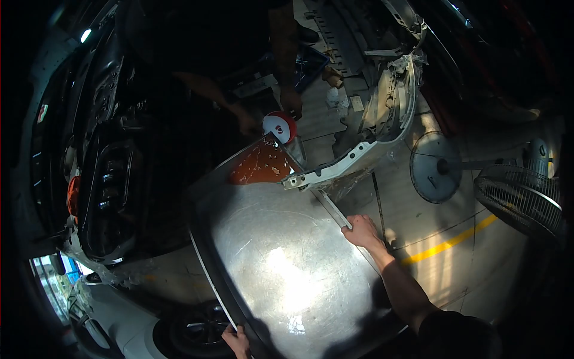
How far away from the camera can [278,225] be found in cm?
62.4

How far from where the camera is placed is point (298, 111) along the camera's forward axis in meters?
0.719

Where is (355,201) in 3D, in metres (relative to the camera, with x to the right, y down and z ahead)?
(0.356, 0.145, 1.017)

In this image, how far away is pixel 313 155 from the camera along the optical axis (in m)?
1.125

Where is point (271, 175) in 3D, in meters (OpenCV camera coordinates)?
(-0.084, -0.001, 0.707)

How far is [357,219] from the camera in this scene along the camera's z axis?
44.7 centimetres

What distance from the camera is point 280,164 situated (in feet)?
2.296

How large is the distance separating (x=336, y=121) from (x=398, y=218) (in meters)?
0.724

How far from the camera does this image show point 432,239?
0.934 metres

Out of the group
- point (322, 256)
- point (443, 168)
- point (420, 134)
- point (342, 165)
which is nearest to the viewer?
point (342, 165)

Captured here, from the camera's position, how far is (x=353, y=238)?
432 mm

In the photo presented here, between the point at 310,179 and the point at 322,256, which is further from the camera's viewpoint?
the point at 322,256

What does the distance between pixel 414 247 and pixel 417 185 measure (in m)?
0.422

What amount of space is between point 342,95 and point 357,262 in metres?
0.951

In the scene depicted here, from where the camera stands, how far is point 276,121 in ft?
2.624

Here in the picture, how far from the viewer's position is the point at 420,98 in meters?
0.927

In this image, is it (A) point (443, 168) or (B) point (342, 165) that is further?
(A) point (443, 168)

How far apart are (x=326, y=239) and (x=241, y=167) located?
0.432 metres

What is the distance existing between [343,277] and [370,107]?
720 millimetres

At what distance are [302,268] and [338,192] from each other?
270 millimetres

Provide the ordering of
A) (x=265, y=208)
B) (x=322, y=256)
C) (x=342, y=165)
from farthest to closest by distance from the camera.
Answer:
(x=265, y=208), (x=322, y=256), (x=342, y=165)

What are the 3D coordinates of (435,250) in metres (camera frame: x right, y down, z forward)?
(0.976, 0.516, 0.914)

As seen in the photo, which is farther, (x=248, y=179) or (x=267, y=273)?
(x=248, y=179)
